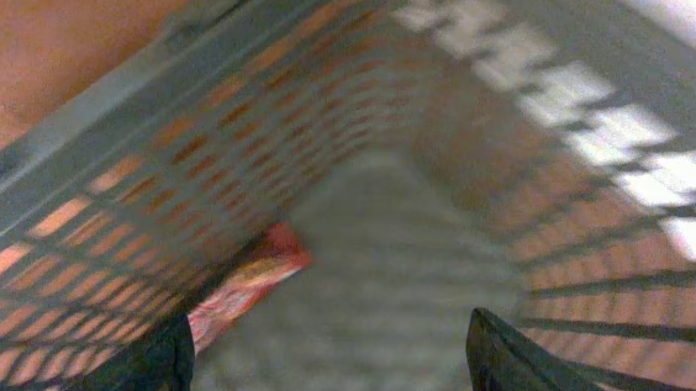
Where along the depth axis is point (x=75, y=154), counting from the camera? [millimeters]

around 178 millimeters

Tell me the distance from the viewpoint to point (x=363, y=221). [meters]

around 0.405 meters

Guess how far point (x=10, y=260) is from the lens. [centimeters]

around 19.5 centimeters

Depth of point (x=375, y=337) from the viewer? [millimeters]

around 374 millimeters

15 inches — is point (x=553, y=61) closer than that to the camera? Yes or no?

yes

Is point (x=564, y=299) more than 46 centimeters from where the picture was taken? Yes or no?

no

